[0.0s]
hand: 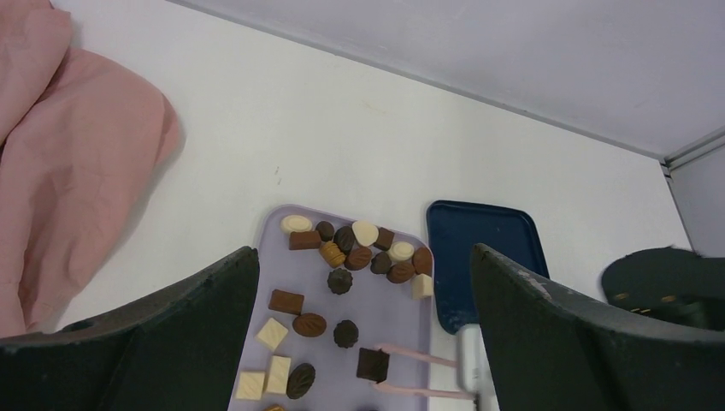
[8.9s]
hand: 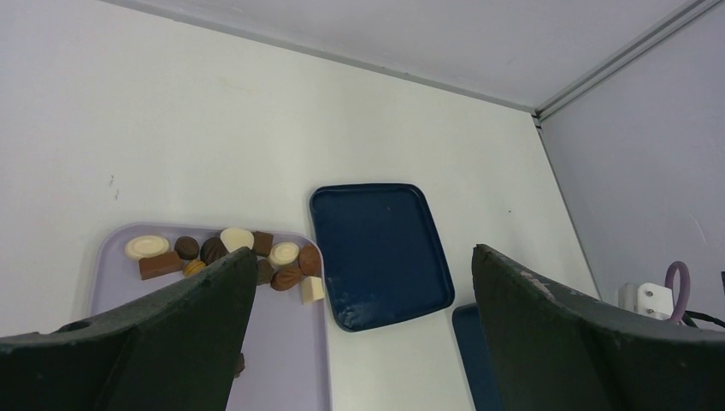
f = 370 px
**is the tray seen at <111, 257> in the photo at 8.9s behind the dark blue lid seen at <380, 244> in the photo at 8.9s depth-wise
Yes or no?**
No.

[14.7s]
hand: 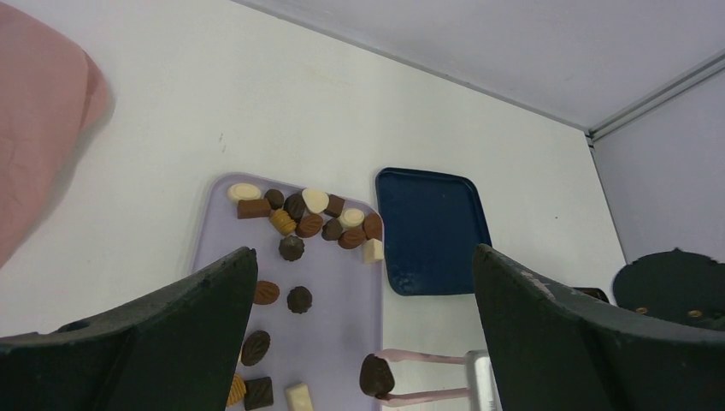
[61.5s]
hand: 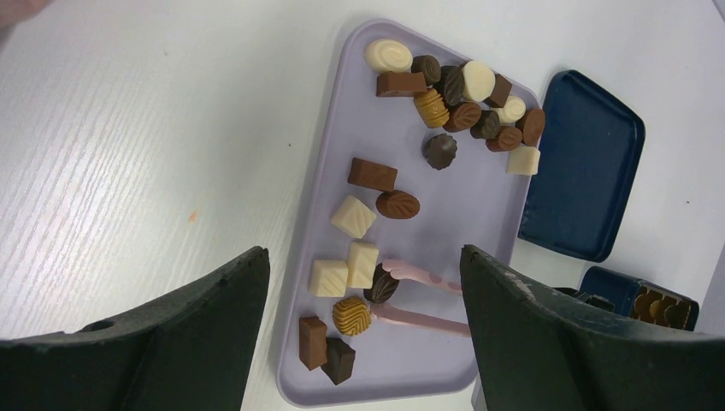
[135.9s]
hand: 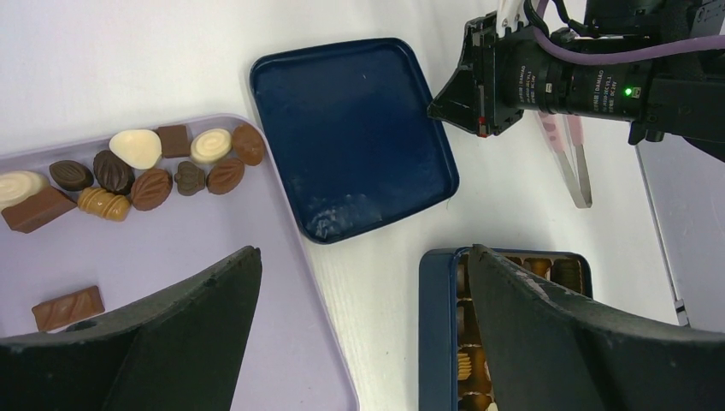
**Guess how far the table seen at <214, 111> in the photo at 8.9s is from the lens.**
Somewhere near 45.7 cm.

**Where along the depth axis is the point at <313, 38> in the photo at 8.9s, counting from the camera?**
That's 58.2 cm.

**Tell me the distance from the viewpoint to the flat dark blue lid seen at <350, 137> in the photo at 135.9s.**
The flat dark blue lid seen at <350, 137> in the photo at 135.9s sits about 37.4 cm away.

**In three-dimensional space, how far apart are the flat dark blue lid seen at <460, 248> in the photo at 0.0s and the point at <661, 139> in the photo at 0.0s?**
Best guess: 59.1 cm.

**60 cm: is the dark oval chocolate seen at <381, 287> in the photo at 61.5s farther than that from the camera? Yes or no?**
No.

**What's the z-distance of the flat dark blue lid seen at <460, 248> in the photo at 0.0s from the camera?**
About 51.4 cm.

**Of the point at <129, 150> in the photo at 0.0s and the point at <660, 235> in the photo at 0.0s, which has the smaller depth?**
The point at <129, 150> in the photo at 0.0s is in front.

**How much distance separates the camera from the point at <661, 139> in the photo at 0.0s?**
Looks like 77.3 cm.

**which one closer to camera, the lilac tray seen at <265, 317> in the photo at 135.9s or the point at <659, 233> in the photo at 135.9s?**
That would be the lilac tray seen at <265, 317> in the photo at 135.9s.

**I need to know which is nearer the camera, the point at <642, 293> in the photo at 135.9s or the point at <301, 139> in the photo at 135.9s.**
It looks like the point at <301, 139> in the photo at 135.9s is nearer.

